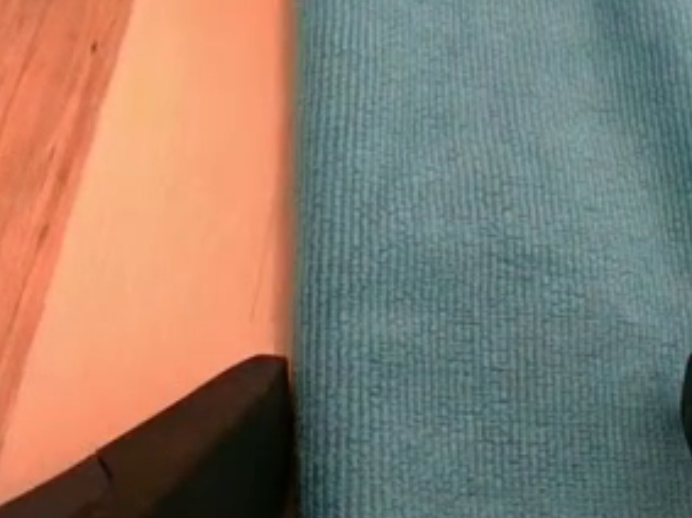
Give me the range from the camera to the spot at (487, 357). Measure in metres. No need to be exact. The z-distance from the camera to the spot at (487, 357) is 0.11 m.
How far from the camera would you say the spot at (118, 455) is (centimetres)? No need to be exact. In camera coordinates, the spot at (118, 455) has a depth of 7 cm.
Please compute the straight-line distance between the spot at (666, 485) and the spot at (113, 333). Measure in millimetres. The 3D distance between the spot at (666, 485) and the spot at (113, 333) comes to 80 mm.
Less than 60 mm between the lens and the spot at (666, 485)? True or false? false
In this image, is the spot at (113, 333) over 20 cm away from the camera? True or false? false
